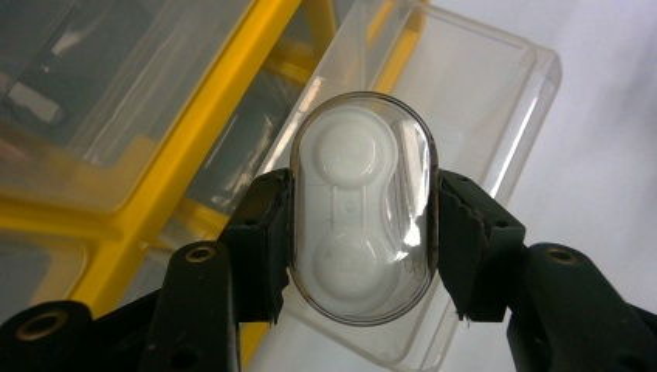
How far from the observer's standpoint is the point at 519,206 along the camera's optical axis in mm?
292

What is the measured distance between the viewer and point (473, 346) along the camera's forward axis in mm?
270

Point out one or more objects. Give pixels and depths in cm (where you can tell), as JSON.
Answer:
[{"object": "case", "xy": [361, 205], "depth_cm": 8.0}, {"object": "pulled-out clear drawer", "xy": [465, 86]}]

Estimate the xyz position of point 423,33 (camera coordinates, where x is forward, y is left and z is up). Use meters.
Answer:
(0.344, -0.098, 0.157)

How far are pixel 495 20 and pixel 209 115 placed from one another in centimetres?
34.5

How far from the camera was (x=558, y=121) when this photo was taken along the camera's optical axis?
30.7 cm

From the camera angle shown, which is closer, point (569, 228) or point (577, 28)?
point (569, 228)

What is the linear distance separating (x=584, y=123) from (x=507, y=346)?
21.0cm

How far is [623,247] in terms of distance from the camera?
0.905 ft

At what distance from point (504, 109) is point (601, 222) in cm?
12.7

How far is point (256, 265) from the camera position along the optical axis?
0.231 feet

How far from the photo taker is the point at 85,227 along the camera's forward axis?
0.290ft

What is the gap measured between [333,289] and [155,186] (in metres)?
0.061

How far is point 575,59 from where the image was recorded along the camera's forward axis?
320mm

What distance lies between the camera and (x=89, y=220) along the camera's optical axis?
9.0cm

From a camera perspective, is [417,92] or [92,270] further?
[417,92]

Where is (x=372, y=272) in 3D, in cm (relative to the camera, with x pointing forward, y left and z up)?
(7.8, -1.0, -2.0)

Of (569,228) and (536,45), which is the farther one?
(536,45)
